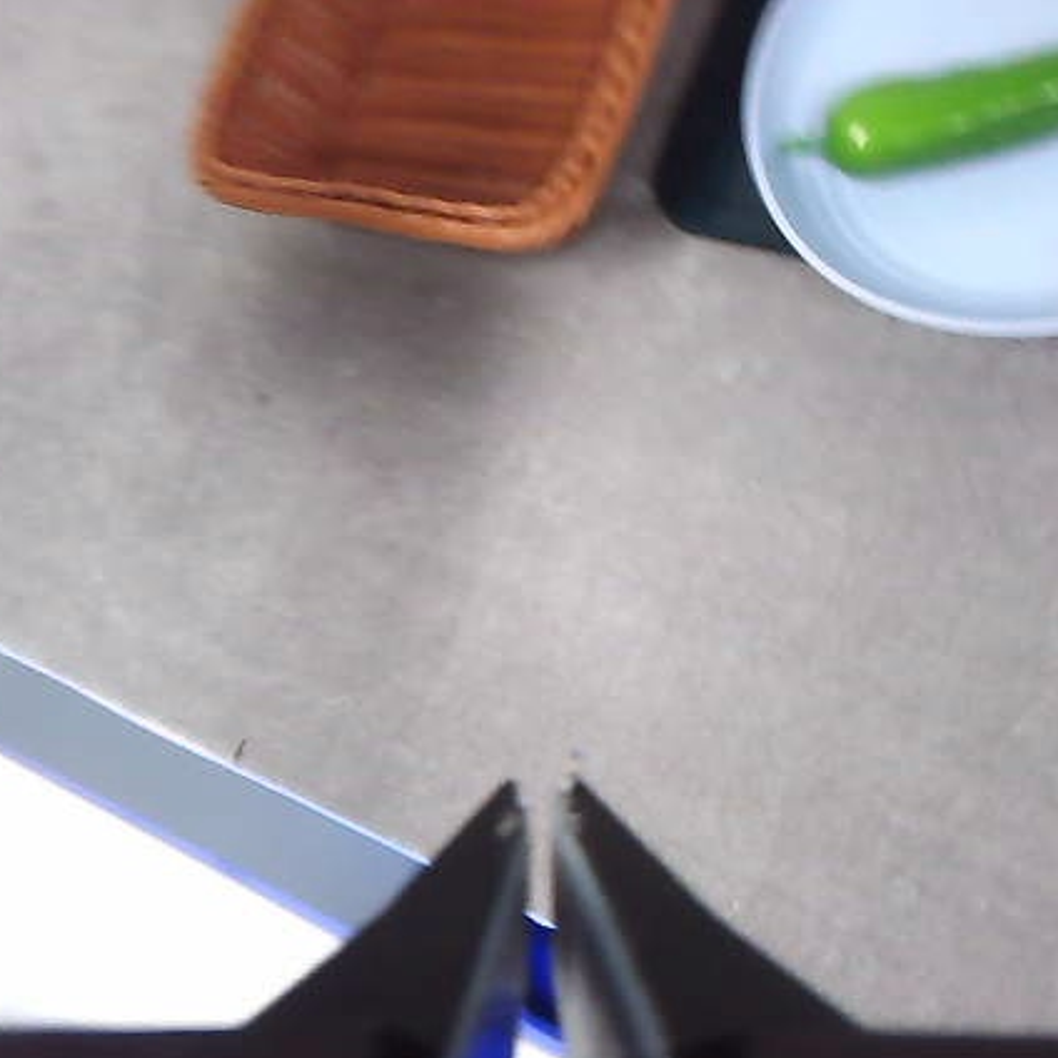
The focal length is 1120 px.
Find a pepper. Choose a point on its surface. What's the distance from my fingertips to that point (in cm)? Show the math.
Where the fingertips would meet: at (550, 863), depth ~ 12.3 cm
Pepper: at (1031, 96), depth ~ 36.9 cm
Ahead = object depth - fingertip depth = 36.9 - 12.3 = 24.6 cm
Right of the fingertips ~ 15.9 cm
Down from the fingertips ~ -19.2 cm
Total distance = sqrt(ahead**2 + right**2 + down**2) = sqrt(24.6**2 + 15.9**2 + (-19.2)**2) = 35.0 cm
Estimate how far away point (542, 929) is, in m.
0.133
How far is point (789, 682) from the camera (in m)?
0.390
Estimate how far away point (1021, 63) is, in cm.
37.0
